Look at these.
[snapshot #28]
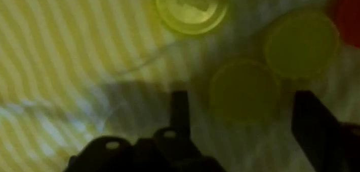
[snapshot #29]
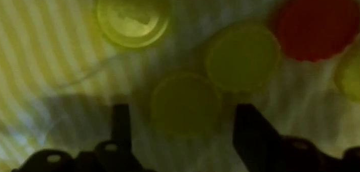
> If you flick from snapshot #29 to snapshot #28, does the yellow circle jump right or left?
Right.
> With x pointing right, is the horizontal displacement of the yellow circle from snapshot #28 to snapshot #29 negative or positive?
Negative.
